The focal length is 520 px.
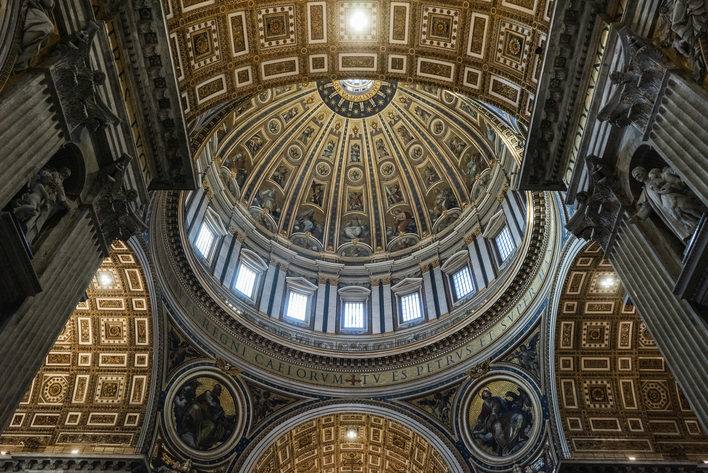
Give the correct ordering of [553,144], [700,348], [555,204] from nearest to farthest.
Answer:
1. [700,348]
2. [553,144]
3. [555,204]

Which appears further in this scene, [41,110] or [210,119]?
[210,119]

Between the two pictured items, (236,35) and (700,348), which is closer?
(700,348)

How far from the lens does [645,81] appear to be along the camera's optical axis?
9797mm

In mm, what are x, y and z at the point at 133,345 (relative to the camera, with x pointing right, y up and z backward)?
(-8105, -4009, -18984)

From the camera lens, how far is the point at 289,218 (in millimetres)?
32156

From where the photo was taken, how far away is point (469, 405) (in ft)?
70.1

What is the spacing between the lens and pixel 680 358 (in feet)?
30.8

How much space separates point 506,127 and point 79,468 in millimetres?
17820

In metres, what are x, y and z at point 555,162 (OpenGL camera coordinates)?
(5.23, 1.93, -13.40)

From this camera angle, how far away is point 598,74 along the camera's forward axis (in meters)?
11.3

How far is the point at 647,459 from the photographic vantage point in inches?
693

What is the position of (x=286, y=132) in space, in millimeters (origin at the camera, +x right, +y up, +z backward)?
(-4306, 6610, -32688)

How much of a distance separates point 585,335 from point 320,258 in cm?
1618

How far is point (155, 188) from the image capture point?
13461mm

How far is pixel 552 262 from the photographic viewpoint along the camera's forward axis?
19141 mm

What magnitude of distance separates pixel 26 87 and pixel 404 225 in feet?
84.0

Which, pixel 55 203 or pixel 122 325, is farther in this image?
pixel 122 325

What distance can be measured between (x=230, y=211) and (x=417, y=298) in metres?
11.2

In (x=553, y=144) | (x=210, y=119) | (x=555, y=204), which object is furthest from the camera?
(x=555, y=204)

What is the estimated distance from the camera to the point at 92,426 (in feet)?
59.1

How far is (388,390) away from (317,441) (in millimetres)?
4049

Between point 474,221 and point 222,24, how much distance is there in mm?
17917
